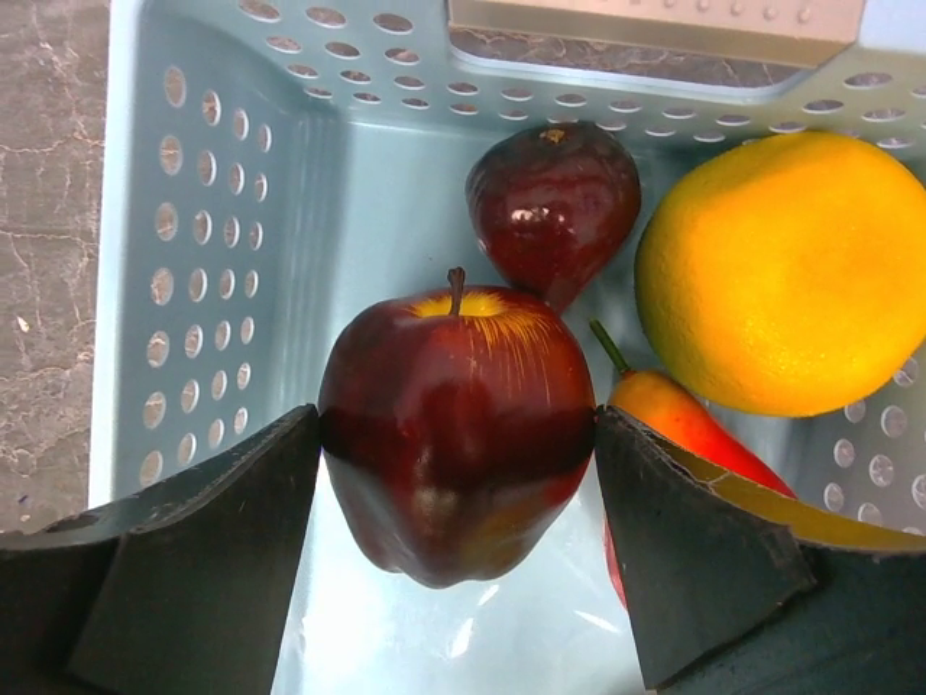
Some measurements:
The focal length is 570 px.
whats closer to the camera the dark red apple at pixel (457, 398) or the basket I'd say the dark red apple.
